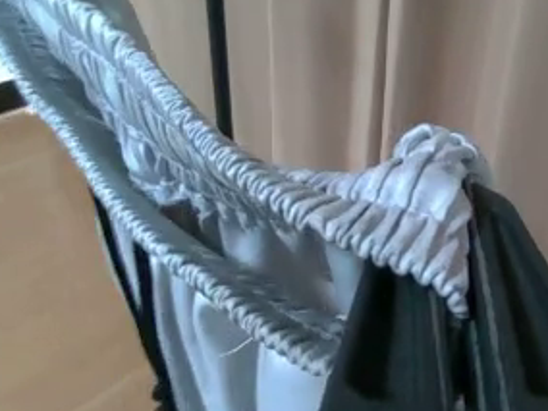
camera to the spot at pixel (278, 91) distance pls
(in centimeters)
The camera is 95.2 cm from the spot at pixel (278, 91).
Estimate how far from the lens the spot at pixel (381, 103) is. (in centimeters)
That's 89.5 cm.
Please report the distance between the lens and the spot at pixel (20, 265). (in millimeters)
It's about 1451 mm away.
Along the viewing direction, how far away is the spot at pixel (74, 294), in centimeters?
The camera is 136.7 cm from the spot at pixel (74, 294).
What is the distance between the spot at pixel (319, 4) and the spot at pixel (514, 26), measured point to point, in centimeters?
It comes to 25.0 cm.
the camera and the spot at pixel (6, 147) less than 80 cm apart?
No
